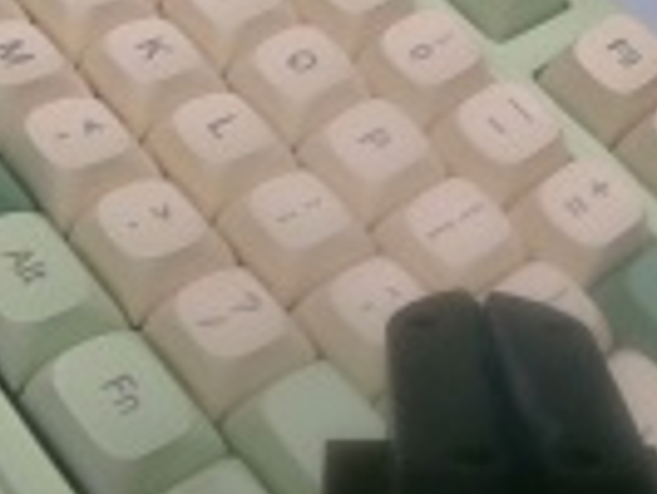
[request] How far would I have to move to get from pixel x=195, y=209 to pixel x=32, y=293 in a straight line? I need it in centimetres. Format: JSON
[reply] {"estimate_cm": 2.6}
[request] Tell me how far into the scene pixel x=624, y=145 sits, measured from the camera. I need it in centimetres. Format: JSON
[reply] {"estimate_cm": 17.8}
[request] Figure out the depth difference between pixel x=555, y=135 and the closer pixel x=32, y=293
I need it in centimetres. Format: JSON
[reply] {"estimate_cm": 2.7}
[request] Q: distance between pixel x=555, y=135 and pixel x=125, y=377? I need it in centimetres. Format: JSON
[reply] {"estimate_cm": 7.7}
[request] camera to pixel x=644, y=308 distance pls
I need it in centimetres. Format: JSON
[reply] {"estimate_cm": 15.3}
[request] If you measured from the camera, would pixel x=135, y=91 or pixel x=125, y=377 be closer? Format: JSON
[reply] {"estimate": "pixel x=125, y=377"}
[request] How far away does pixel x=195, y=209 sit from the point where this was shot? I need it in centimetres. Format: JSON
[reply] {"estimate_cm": 15.6}
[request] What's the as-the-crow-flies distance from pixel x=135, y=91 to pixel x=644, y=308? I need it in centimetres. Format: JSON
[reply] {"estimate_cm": 8.3}
